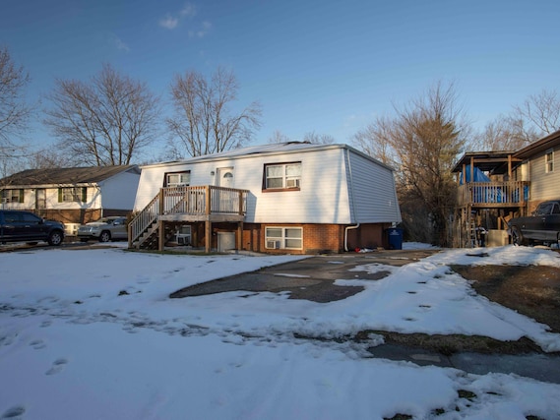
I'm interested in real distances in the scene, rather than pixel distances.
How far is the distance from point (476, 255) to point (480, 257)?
62 cm

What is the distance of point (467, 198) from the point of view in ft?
60.7

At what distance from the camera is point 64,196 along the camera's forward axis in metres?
26.8

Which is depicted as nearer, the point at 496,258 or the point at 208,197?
the point at 496,258

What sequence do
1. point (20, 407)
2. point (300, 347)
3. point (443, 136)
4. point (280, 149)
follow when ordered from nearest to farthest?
point (20, 407) < point (300, 347) < point (280, 149) < point (443, 136)

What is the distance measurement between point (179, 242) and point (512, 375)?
16.1m

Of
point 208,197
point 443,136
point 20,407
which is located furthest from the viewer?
point 443,136

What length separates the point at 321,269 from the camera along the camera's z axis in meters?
8.75

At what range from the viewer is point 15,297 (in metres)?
6.17

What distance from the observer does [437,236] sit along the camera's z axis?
25655mm

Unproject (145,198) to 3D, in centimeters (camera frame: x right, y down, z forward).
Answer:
(-706, -62, 1819)

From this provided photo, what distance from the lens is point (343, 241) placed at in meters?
14.3

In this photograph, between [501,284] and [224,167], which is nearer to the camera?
[501,284]

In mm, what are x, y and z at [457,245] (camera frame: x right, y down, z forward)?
(10232, 2051, 20864)

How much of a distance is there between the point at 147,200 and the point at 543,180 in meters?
18.7

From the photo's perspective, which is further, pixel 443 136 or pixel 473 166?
pixel 443 136

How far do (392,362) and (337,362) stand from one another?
52cm

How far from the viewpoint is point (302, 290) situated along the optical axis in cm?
638

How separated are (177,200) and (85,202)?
51.1ft

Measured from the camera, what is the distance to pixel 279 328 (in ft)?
14.2

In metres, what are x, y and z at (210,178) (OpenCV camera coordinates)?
(-3.35, -1.51, 16.76)

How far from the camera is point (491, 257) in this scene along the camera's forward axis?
9.91 meters

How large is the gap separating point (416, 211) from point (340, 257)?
1939 cm
